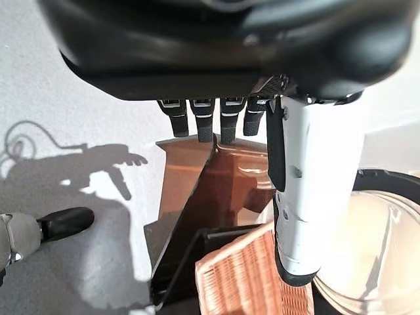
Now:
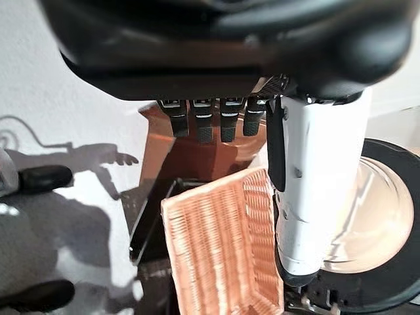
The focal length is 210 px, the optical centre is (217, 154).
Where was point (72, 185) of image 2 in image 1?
[94, 226]
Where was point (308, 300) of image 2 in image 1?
out of view
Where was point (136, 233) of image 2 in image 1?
[158, 272]
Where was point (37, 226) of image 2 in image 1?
[60, 271]
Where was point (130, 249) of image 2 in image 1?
[152, 289]
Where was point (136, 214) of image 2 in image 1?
[158, 250]
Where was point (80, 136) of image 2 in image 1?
[100, 174]
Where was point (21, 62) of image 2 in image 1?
[43, 106]
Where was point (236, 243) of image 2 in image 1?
[266, 291]
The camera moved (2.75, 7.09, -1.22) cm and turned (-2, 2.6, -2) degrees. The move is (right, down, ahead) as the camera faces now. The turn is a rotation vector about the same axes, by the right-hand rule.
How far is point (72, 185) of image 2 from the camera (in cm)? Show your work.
Match in image 1: (94, 226)
Lens distortion: small
With the camera's turn undone = (94, 226) rotated by (2, -2.6, 2) degrees = (80, 215)
Shift in y = 215 - 185 = 30 px
Pixels from centre = 215 - 154 = 61 px
Depth = (focal length * move down - pixels from centre * move ahead) / shift = (210 * 7.09 - 61 * (-1.22)) / 30 = (1488.9 - (-74.42)) / 30 = 1563.32 / 30 = 52.1 cm
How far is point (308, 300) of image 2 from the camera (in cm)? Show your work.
Match in image 1: out of view, so can't triangulate
Estimated depth: about 43.8 cm
